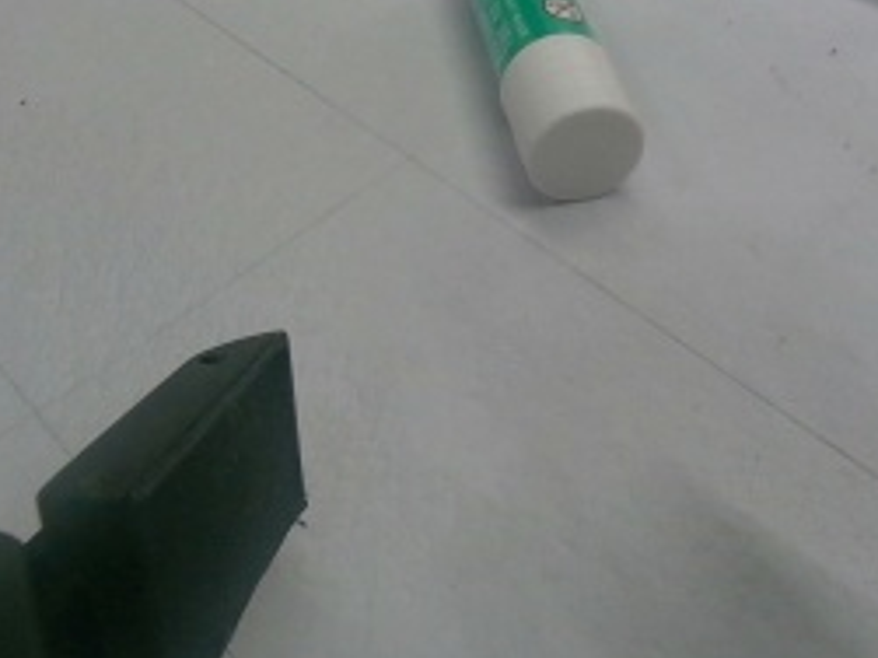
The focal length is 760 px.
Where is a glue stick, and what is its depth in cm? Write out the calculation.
Location: (564, 99)
Opposite edges: (496, 68), (589, 27)
Size in pixels = √((589 - 496)² + (68 - 27)²) = 102 px
Actual size ≈ 2.2 cm
Distance = focal length · actual size / size in pixels = 760 · 2.2 / 102 = 16.4 cm
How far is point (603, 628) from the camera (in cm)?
11.9
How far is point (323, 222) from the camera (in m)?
0.168
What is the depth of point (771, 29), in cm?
21.0
